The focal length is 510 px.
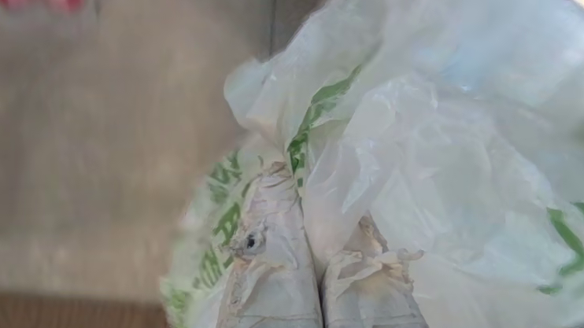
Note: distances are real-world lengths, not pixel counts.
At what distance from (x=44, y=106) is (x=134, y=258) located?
25.0cm

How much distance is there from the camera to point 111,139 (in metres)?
0.676

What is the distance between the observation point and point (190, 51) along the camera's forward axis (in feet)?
2.462

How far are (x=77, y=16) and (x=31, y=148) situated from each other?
215mm

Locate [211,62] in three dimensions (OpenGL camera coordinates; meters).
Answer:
(-0.119, 0.146, -0.748)

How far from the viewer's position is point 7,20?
716 mm

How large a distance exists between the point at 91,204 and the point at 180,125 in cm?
16.0

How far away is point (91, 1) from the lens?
743mm

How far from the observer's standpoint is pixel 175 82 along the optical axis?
727 mm

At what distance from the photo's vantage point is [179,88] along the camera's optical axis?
723 millimetres

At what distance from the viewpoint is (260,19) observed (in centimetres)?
79.2

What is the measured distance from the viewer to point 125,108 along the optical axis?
27.47 inches

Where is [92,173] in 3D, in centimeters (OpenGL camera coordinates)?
(-26.2, -1.3, -65.3)

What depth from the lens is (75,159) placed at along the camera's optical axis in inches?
25.90

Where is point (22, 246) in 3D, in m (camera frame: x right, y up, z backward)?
(-0.334, -0.102, -0.602)
